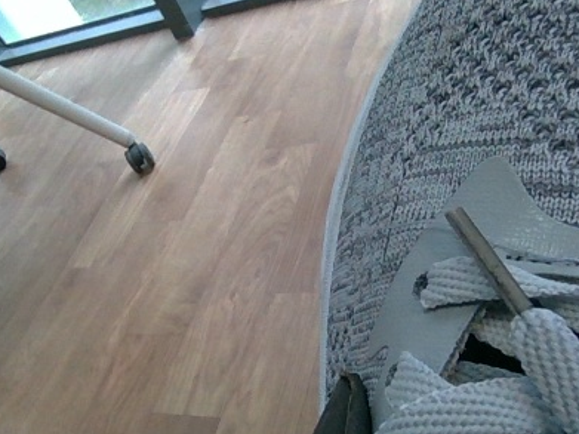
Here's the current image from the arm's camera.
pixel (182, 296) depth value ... 86.8 cm
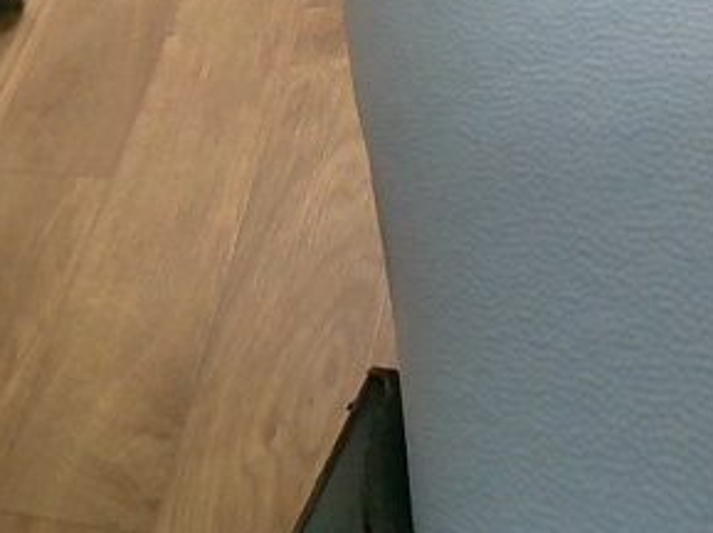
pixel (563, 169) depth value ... 6.5 cm
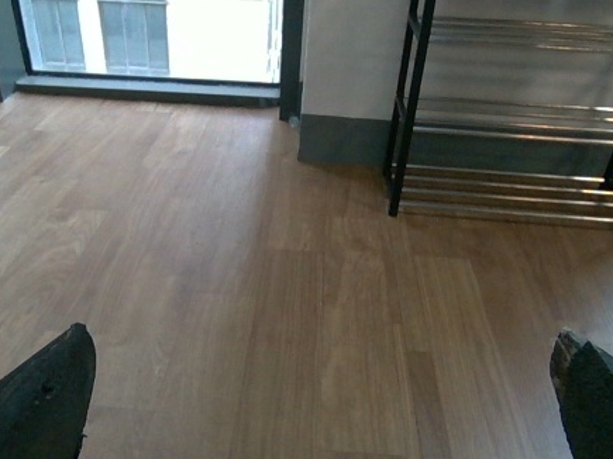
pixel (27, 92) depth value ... 165.3 cm
